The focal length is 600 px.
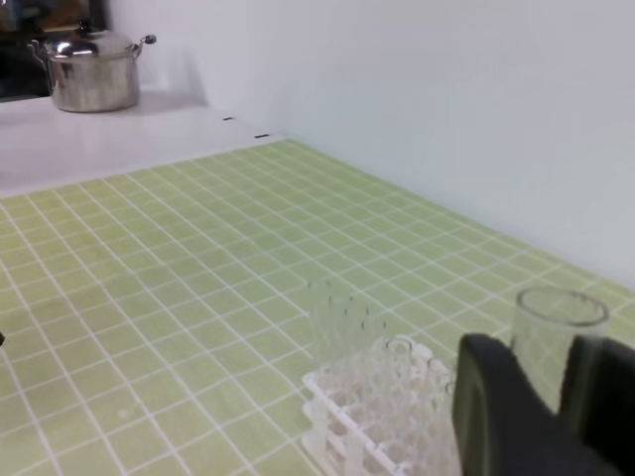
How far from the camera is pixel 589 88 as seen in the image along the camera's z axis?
2.274 ft

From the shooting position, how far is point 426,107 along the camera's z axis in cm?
89.2

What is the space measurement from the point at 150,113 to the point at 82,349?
829mm

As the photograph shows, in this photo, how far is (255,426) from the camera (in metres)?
0.50

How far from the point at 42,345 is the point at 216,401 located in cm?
18.9

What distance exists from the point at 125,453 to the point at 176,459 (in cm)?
4.0

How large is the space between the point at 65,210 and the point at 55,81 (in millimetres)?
545

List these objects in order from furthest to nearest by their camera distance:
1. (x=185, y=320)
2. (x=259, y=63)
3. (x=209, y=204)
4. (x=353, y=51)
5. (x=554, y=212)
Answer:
(x=259, y=63)
(x=353, y=51)
(x=209, y=204)
(x=554, y=212)
(x=185, y=320)

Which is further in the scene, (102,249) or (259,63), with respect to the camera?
(259,63)

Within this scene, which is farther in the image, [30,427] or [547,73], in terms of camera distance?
[547,73]

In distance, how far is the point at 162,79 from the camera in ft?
4.98

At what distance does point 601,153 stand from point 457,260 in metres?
0.20

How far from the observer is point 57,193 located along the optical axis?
90.4 centimetres

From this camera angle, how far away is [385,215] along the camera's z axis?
870 millimetres

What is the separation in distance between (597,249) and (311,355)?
0.40 m

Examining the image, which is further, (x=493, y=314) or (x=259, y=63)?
(x=259, y=63)

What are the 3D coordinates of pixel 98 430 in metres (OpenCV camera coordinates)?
(-0.167, 0.141, 0.488)

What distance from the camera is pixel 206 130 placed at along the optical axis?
1.21 m

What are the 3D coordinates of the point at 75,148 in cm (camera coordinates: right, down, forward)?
(-41.3, -19.1, 108.6)

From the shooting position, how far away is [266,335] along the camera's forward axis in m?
0.61

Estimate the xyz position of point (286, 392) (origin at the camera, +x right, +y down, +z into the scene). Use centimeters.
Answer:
(-1.8, 12.2, 53.6)

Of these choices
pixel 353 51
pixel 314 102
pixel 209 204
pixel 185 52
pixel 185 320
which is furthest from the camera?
pixel 185 52

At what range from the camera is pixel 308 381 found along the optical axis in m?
0.45
